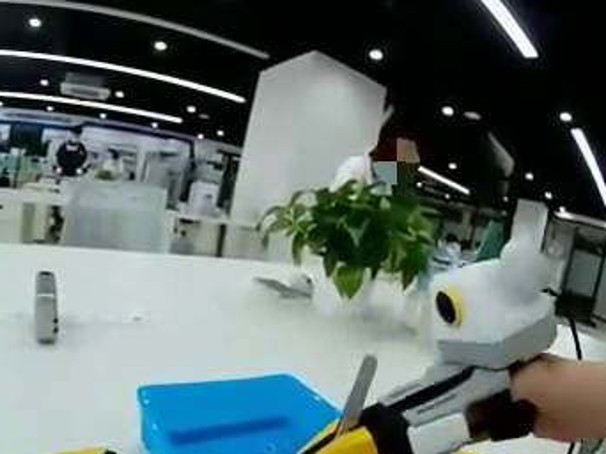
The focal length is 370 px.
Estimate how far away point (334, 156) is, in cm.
322.9
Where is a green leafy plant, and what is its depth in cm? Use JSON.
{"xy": [372, 229], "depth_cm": 74.6}
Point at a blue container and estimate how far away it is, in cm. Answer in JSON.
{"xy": [222, 442], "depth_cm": 31.8}
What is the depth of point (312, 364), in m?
0.562
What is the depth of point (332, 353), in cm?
62.0
